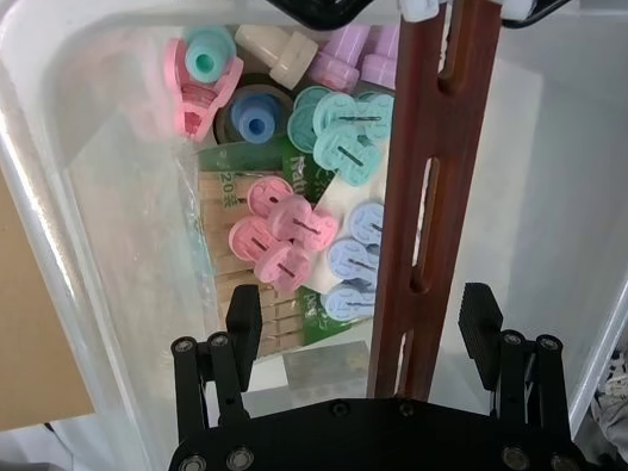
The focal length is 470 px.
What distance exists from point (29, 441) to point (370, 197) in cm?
56.9

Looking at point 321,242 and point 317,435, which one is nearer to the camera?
point 317,435

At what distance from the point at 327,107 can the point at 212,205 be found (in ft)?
0.271

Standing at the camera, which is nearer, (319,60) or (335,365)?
(319,60)

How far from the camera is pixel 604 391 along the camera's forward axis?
51.65 inches

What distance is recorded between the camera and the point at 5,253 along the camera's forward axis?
0.327 m

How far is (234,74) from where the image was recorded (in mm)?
234

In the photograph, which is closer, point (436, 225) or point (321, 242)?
point (436, 225)

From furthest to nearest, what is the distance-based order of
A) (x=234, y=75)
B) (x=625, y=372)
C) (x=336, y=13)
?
1. (x=625, y=372)
2. (x=234, y=75)
3. (x=336, y=13)

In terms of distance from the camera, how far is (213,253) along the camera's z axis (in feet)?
0.889

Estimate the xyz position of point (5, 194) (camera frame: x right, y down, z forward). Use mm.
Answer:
(-200, -26, 309)

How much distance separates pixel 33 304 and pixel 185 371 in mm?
264

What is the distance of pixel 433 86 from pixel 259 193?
0.558 feet

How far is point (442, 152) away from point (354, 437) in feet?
0.237

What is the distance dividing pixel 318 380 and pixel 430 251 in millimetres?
218

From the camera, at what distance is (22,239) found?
0.325m

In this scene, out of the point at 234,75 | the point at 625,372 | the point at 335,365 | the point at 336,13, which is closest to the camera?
the point at 336,13

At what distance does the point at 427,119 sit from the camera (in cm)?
10.5

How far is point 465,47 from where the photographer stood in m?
0.098

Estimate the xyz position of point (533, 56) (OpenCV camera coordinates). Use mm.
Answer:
(125, -102, 264)

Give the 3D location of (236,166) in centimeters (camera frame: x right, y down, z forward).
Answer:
(-4.2, -3.8, 25.8)

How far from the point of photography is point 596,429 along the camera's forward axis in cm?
144.9

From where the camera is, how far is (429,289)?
128mm
